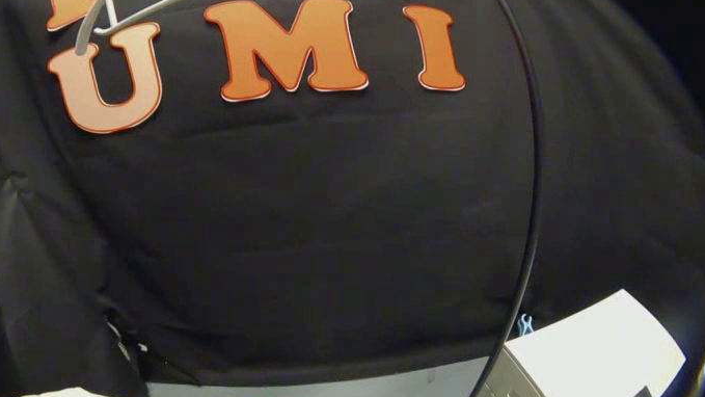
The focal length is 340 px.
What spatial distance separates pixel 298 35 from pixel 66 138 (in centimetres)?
64.8

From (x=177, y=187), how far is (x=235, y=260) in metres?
0.26

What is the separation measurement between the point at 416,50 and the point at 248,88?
0.45 meters

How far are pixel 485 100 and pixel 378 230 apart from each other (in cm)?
53.2

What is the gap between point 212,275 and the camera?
2.596 ft

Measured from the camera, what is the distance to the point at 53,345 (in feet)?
1.74

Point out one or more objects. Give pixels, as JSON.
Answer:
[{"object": "black rail", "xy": [537, 147]}]

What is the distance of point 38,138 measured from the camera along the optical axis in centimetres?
56.0

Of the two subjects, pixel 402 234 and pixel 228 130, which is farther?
pixel 402 234

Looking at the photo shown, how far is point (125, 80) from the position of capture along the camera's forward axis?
63.2 centimetres

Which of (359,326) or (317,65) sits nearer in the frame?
(317,65)

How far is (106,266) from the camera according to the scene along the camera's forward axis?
697 millimetres

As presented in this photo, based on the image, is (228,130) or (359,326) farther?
(359,326)

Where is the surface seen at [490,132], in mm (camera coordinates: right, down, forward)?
(411, -222, 885)

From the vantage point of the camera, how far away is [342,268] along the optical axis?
2.851 feet

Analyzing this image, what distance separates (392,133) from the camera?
2.648 ft

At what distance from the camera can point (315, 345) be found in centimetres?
93.3

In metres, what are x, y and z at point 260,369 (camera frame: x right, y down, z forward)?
(-0.269, 0.632, 0.922)
